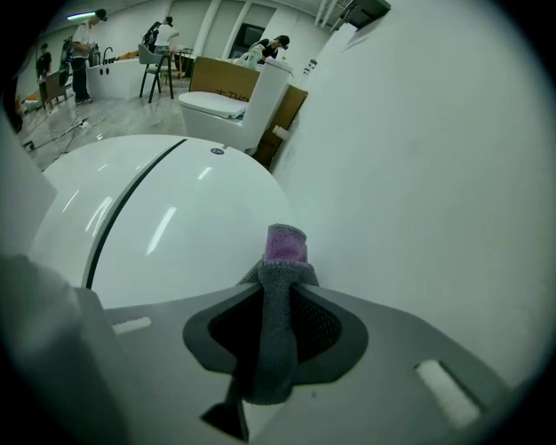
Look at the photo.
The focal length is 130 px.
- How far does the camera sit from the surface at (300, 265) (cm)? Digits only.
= 10.2
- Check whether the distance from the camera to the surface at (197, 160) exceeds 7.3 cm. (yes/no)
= yes
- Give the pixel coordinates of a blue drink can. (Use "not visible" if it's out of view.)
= not visible
